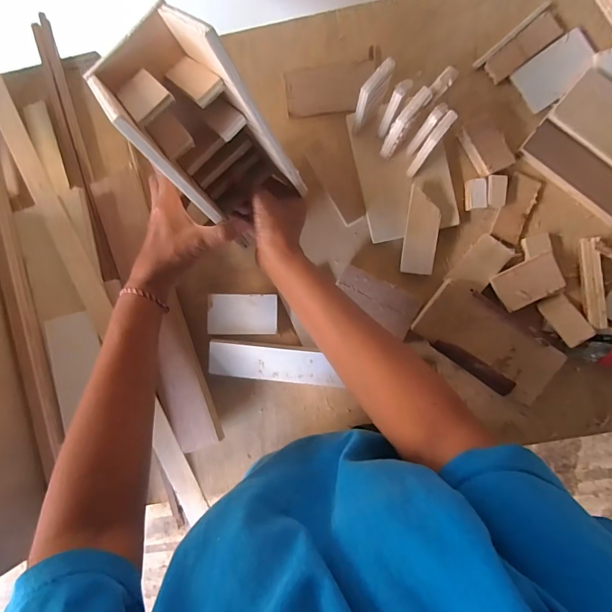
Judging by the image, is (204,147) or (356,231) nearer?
(204,147)

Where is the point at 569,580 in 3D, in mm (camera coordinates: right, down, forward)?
(123, 129, 180)

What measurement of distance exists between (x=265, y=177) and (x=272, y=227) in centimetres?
9.3

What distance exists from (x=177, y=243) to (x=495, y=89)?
0.39 m

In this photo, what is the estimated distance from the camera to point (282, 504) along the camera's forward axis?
28.5cm

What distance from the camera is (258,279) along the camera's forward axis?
1.466 feet

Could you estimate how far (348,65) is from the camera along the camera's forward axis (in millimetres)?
441

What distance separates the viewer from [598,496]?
4.089 feet

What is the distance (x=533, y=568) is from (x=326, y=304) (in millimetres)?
219

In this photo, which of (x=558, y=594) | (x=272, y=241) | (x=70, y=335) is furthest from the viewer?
(x=70, y=335)

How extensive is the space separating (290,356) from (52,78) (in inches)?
17.11

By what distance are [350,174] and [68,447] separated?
1.242 ft

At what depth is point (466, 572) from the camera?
0.591 ft

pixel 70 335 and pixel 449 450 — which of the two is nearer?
pixel 449 450

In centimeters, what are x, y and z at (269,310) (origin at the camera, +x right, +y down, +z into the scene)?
(-4.2, 0.5, 43.3)

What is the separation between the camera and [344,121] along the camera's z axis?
44.0 cm

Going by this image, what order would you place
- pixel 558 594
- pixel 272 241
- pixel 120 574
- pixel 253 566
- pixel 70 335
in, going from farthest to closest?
1. pixel 70 335
2. pixel 272 241
3. pixel 120 574
4. pixel 253 566
5. pixel 558 594

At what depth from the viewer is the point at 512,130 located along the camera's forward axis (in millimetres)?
437

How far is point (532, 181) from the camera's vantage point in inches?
17.11

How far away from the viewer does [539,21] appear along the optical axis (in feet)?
1.43

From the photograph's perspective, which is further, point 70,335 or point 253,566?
point 70,335

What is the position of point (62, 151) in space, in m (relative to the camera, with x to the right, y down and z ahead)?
(-0.291, -0.184, 0.451)

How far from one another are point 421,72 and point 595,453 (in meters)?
1.36
